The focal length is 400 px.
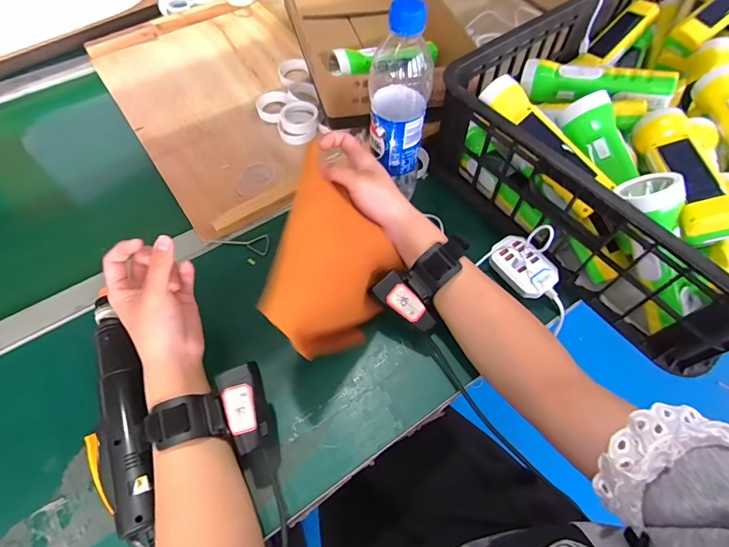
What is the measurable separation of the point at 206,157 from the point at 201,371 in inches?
12.85

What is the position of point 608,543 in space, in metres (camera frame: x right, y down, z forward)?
(0.179, 0.198, 0.297)

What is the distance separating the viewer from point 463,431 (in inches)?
18.84

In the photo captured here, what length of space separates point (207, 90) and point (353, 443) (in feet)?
1.88

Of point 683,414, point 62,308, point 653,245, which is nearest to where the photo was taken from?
point 683,414

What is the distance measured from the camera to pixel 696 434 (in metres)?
0.26

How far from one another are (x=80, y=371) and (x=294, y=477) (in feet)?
0.80

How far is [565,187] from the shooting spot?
0.39 meters

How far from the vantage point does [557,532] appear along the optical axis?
0.32m

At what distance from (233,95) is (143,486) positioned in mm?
549

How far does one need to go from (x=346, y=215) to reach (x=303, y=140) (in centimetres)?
26.1

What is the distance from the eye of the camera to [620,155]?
42.2 centimetres

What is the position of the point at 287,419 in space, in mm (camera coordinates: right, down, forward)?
(-75, 141, 393)

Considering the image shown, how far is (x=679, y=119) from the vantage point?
1.442 feet

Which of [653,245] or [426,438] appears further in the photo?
[426,438]

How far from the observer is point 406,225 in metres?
0.40

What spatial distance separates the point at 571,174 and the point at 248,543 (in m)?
0.41

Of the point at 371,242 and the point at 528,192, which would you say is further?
the point at 528,192

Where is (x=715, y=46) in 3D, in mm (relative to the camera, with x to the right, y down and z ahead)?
(461, -298, 532)

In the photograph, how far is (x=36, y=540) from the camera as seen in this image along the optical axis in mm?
343

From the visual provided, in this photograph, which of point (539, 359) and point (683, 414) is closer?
point (683, 414)

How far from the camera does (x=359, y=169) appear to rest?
40.0 cm

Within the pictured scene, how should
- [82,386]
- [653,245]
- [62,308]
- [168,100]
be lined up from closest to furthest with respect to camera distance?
[653,245], [82,386], [62,308], [168,100]
